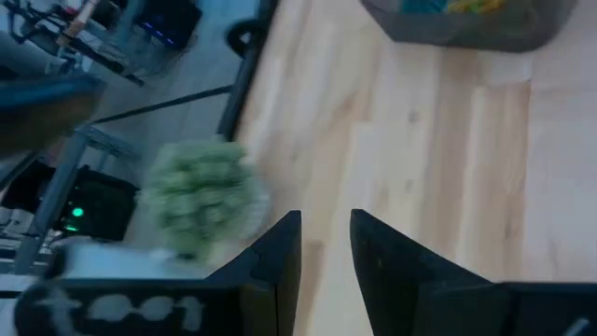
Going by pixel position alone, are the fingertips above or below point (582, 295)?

Above.

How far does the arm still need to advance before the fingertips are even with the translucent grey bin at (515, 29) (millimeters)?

Roughly 184 millimeters.

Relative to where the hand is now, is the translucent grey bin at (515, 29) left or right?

Right.

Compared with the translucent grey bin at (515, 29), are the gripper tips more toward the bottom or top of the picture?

Bottom.

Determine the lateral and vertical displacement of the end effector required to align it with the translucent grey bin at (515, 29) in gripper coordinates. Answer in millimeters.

172 millimeters right, 82 millimeters up.

